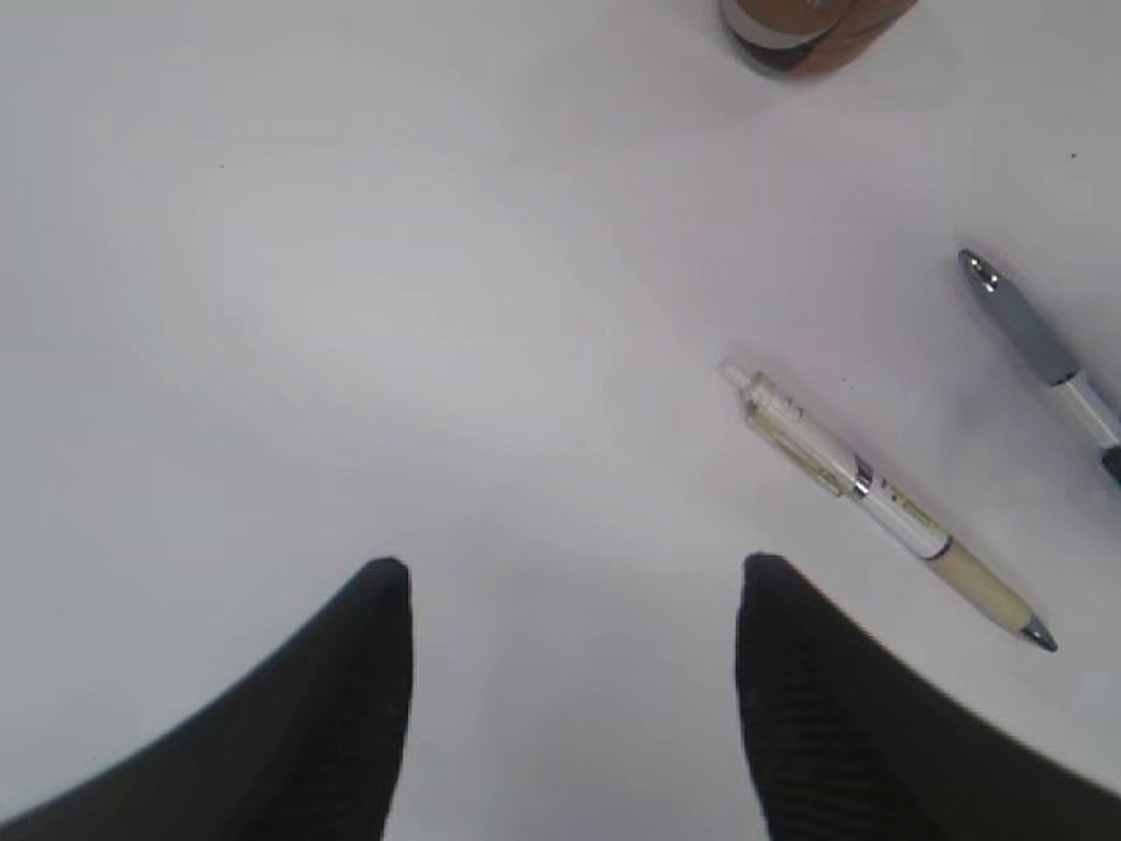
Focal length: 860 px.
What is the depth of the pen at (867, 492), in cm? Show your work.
Real size ≈ 14.7 cm
Opposite edges: (721, 370), (1056, 650)
Size in pixels = √((1056 - 721)² + (650 - 370)²) = 437 px
Distance = focal length × real size / size in pixels = 860 × 14.7 / 437 = 28.9 cm
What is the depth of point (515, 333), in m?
0.280
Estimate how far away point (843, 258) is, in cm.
29.5
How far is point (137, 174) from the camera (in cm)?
26.7
